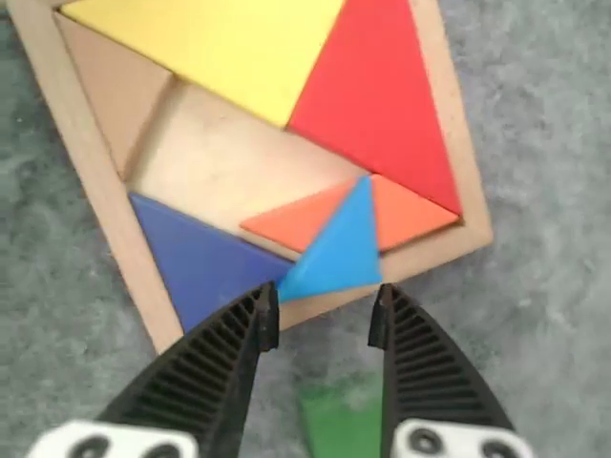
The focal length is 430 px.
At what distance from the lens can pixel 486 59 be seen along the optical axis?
0.15m

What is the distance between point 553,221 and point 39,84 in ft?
0.59

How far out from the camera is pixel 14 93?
0.409 feet

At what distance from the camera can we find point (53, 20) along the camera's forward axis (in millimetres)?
118

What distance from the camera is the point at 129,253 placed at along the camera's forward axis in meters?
0.13

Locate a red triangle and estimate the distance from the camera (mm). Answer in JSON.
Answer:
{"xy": [382, 106], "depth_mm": 139}

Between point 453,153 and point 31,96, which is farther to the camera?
point 453,153

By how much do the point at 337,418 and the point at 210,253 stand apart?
7.5 centimetres

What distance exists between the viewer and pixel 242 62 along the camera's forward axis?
12.8 cm

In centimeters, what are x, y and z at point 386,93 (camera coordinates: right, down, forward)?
(2.3, -4.4, 13.9)

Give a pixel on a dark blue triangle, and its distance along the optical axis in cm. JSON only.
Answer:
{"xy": [201, 262], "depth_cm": 13.5}

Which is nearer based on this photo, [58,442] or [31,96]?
[58,442]

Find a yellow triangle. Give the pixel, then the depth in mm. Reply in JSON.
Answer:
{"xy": [221, 43], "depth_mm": 126}

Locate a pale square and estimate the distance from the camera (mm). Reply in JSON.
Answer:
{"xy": [221, 167], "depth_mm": 138}

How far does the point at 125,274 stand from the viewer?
5.14 inches

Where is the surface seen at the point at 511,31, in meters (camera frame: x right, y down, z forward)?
(0.070, -0.071, 0.155)

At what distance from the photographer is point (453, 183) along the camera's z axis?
0.15 metres

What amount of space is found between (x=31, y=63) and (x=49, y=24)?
0.01 meters

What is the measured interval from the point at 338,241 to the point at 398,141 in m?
0.04

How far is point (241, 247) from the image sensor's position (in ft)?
0.45

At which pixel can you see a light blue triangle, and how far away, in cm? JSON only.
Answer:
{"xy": [334, 250], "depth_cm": 13.5}

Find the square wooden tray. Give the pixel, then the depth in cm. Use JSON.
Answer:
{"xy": [87, 154], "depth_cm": 12.3}

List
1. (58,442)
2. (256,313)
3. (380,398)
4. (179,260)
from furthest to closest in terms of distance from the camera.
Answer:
(380,398) → (179,260) → (256,313) → (58,442)
